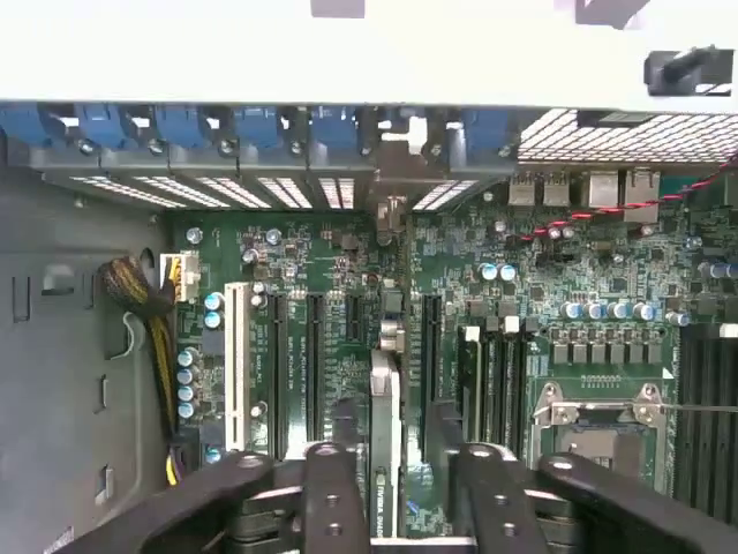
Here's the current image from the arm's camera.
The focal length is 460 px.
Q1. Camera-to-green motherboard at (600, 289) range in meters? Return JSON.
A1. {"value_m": 0.247}

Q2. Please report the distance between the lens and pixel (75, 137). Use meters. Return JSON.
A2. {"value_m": 0.128}

